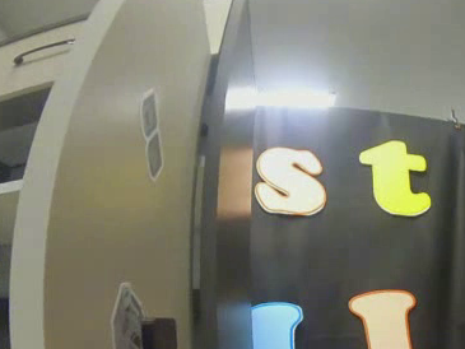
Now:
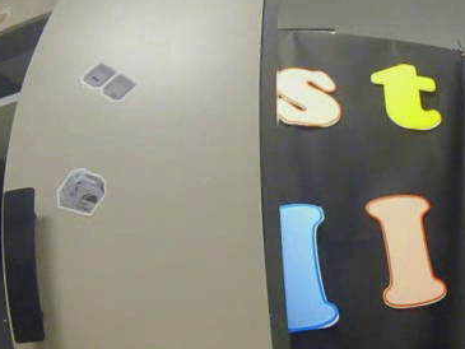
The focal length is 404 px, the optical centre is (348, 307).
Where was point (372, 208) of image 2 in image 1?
[355, 305]
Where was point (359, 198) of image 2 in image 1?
[342, 294]
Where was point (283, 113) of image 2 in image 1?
[265, 200]
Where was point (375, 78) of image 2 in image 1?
[363, 157]
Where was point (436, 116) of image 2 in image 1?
[425, 199]
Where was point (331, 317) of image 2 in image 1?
out of view
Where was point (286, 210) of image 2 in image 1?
[262, 309]
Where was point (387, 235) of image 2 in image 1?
[370, 332]
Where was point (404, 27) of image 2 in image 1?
[397, 97]
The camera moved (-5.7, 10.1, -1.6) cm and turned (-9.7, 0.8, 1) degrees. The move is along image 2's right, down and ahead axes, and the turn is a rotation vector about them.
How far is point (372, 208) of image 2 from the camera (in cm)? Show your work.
Match in image 1: (355, 305)
Lens distortion: too large to triangulate
Depth by eye ≈ 94.6 cm
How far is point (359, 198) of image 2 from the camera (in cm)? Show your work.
Match in image 1: (342, 294)
Lens distortion: too large to triangulate
Depth by eye ≈ 94.3 cm
